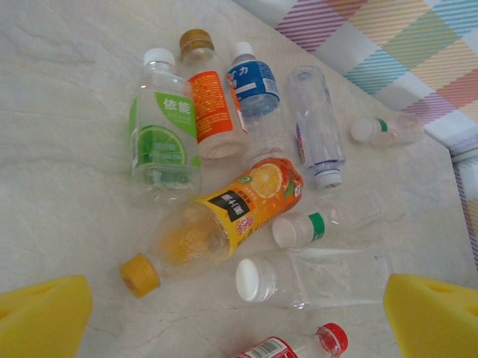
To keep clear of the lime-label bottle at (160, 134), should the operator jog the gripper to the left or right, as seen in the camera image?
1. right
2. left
1
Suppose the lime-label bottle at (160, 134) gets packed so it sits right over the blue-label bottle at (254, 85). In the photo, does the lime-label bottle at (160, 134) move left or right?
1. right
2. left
1
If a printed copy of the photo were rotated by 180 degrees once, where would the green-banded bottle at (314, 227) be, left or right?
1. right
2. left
2
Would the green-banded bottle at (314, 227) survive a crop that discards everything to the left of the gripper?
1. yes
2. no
1
